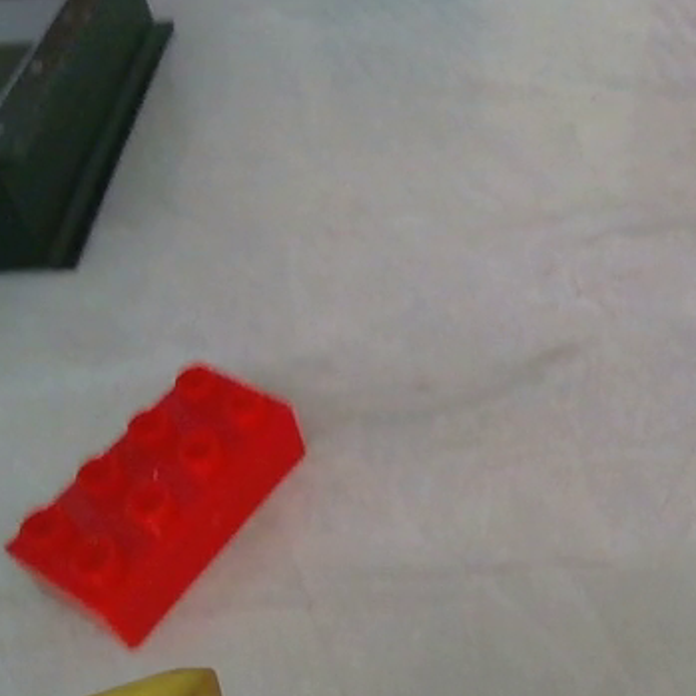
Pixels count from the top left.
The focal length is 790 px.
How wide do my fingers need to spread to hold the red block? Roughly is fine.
Around 0.03 m, I'd say.
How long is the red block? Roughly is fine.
I make the red block about 0.06 m.
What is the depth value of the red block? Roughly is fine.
About 0.17 m.
